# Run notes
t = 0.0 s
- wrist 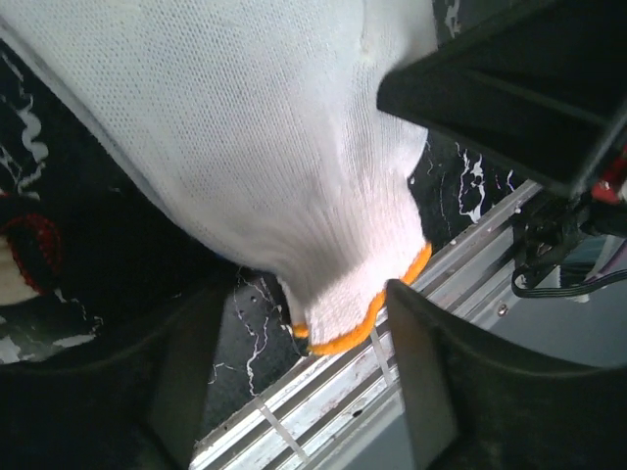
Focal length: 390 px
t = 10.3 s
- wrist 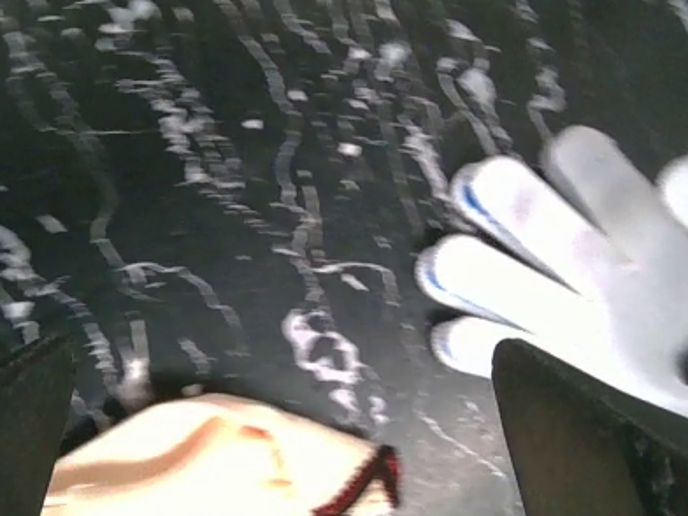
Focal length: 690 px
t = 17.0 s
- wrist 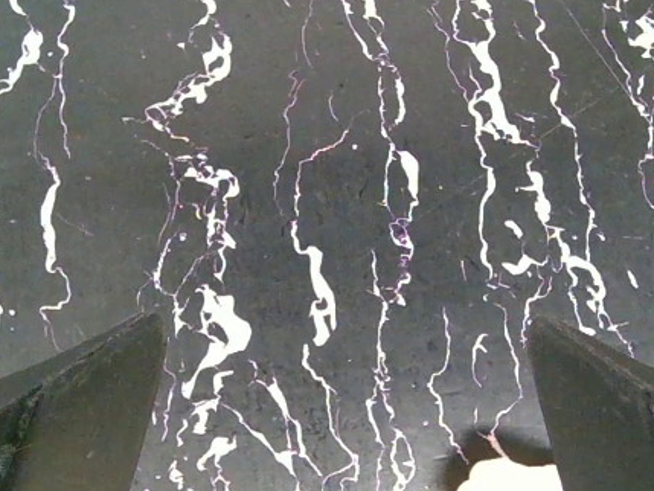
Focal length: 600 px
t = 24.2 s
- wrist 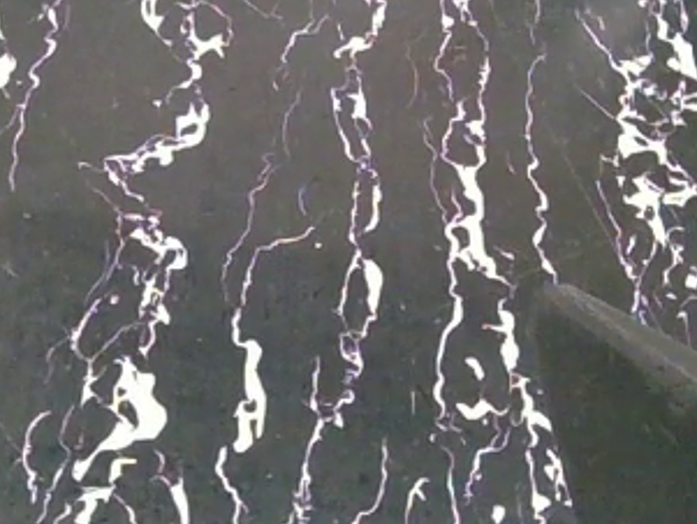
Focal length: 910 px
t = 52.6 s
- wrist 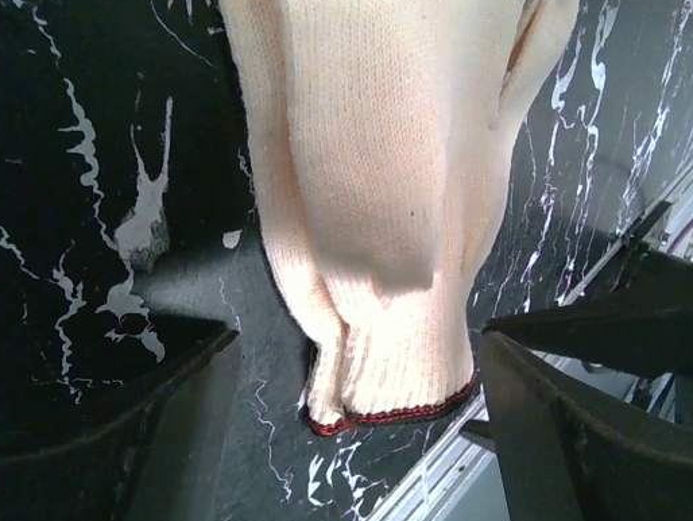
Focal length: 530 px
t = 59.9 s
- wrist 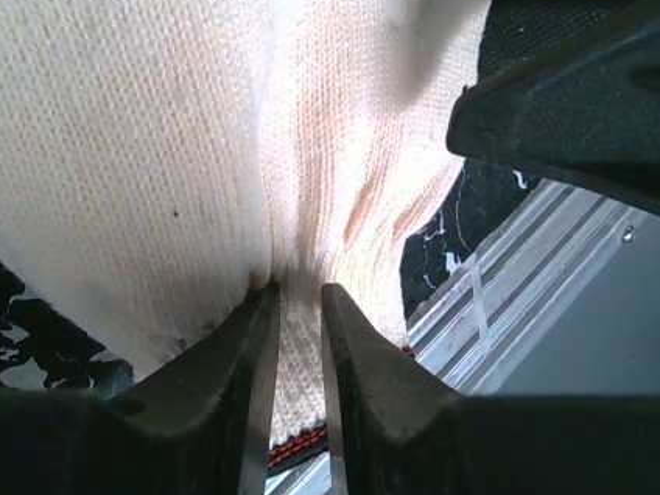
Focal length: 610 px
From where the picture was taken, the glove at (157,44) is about 9 cm away.
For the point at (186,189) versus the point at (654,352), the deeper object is the point at (654,352).
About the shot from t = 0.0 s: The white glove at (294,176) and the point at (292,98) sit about 3 cm from each other.
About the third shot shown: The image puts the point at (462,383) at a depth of 31 cm.
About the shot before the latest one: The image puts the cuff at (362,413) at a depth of 19 cm.
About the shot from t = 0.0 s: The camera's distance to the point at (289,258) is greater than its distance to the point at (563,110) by 3 cm.
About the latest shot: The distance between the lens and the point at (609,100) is 11 cm.
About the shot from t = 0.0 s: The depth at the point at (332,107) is 15 cm.
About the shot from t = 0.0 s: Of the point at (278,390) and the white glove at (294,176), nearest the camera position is the white glove at (294,176).
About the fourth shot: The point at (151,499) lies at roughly 41 cm from the camera.
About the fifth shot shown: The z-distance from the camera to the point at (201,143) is 12 cm.
